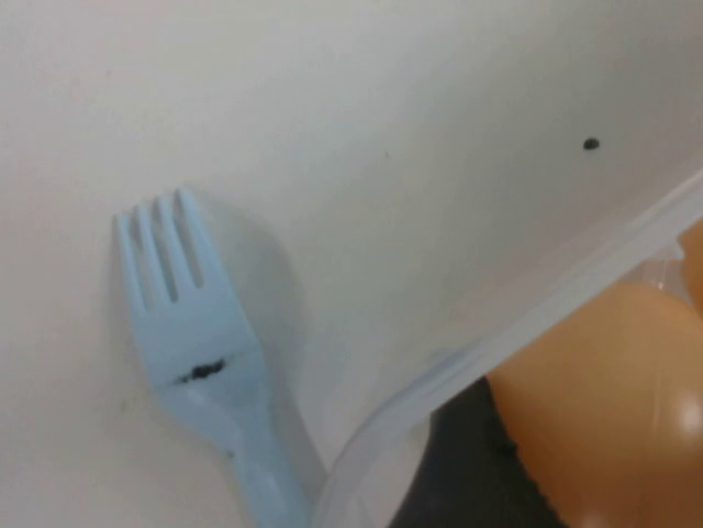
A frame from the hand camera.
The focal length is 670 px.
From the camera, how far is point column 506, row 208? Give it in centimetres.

14.5 centimeters.

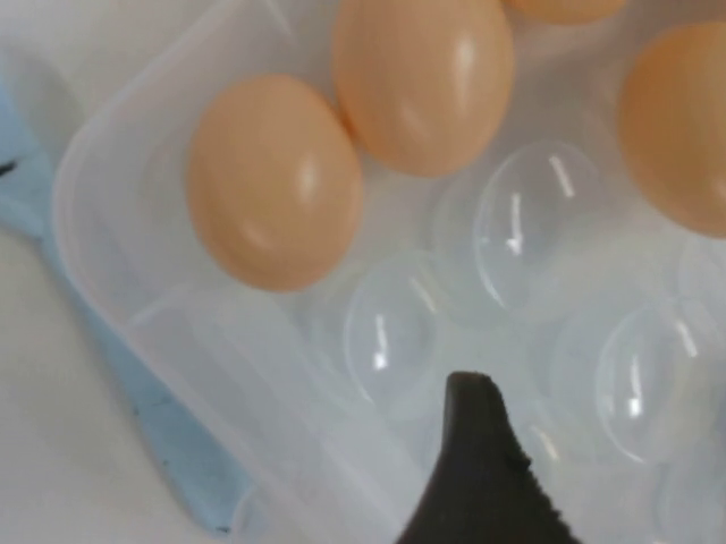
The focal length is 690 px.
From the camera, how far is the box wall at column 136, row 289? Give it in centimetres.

20.6 centimeters.

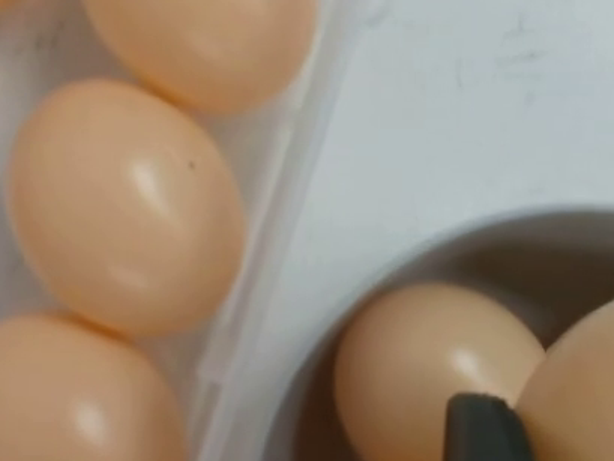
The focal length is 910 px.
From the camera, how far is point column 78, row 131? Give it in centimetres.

17.1 centimeters.

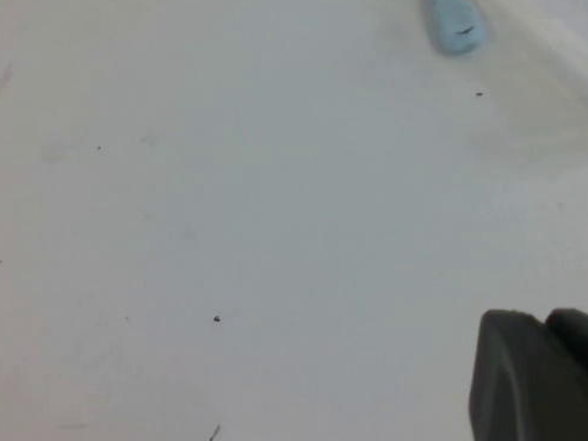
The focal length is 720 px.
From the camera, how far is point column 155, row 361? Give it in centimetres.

29.8 centimeters.

